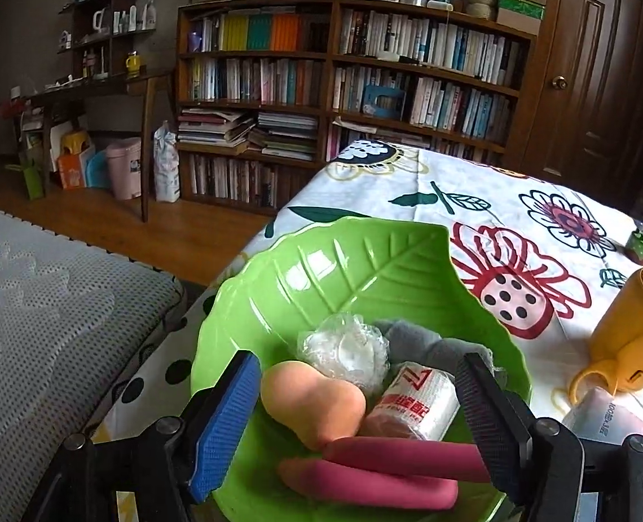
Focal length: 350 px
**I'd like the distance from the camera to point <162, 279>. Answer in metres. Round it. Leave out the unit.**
0.7

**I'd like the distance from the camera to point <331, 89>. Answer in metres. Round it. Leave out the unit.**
1.4

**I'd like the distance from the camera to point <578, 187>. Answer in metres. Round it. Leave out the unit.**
1.4

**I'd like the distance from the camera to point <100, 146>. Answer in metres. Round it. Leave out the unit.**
2.0

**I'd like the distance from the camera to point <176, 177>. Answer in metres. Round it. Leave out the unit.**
1.8

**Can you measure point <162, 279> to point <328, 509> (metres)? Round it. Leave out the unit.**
0.7

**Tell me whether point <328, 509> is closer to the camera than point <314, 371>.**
Yes

